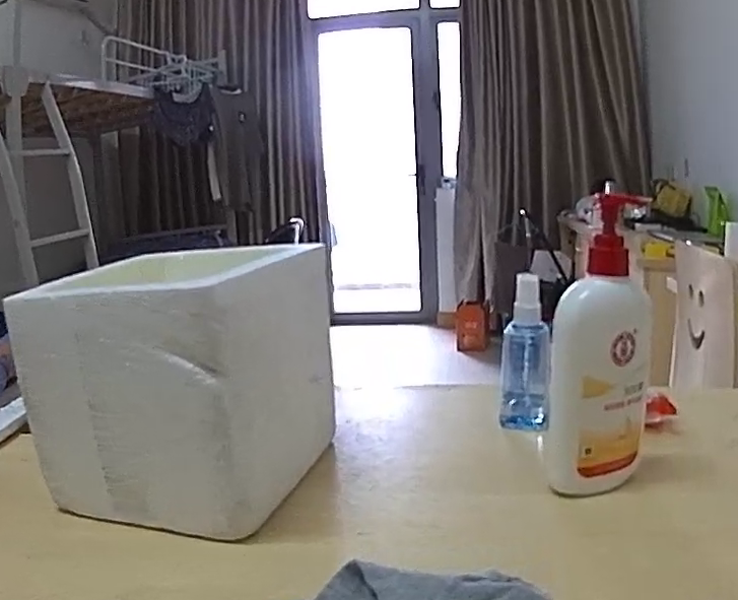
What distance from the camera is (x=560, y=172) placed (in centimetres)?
351.0

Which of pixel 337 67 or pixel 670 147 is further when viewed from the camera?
pixel 337 67

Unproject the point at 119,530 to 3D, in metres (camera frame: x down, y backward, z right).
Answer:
(0.148, -0.377, -0.172)

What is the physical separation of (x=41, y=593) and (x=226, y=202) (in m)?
3.393

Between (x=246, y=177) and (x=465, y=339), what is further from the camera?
(x=246, y=177)

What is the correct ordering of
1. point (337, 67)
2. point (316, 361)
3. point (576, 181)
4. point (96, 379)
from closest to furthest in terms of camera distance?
point (96, 379), point (316, 361), point (576, 181), point (337, 67)

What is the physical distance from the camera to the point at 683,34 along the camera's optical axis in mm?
2583

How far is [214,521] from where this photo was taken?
0.354 metres

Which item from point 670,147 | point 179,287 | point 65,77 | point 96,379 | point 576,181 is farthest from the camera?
point 576,181

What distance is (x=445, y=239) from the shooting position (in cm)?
386.6

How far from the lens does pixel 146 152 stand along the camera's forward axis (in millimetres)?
3960

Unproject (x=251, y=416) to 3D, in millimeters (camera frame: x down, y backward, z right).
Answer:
(67, -360, -70)

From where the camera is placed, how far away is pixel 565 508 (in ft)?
1.218

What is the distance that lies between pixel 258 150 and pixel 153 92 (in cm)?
103.0

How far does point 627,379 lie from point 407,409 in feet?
0.777

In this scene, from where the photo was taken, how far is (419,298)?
13.035 feet

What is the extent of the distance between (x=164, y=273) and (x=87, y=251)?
1.775m

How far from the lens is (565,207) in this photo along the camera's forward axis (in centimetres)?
353.7

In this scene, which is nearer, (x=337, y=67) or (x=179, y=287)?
(x=179, y=287)

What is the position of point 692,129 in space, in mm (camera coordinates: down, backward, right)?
(-872, -2578, 1473)

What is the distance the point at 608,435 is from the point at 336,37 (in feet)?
12.780

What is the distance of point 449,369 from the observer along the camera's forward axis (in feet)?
10.027

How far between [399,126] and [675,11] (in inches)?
71.44
